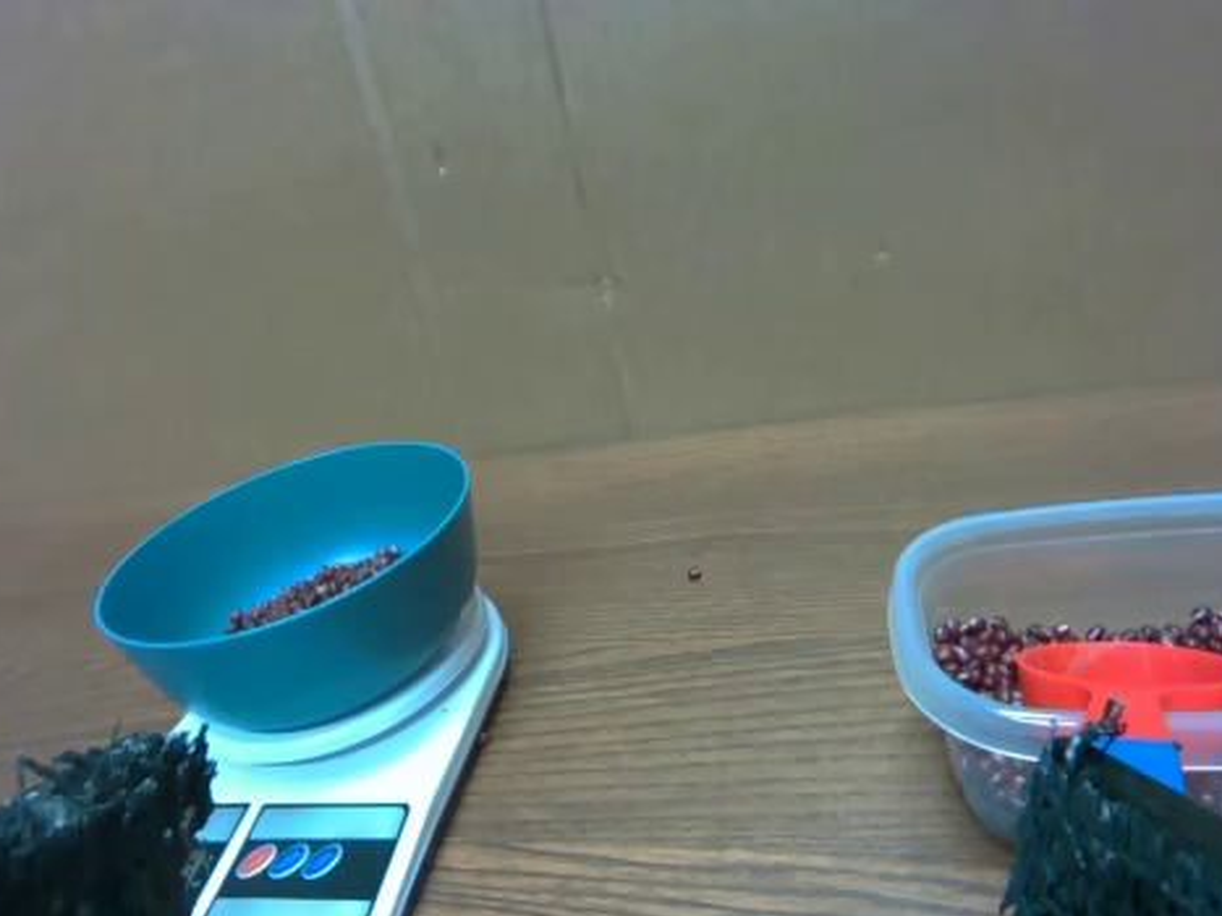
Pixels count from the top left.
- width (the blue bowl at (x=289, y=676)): 13.7cm
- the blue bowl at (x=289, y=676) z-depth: 32.3cm
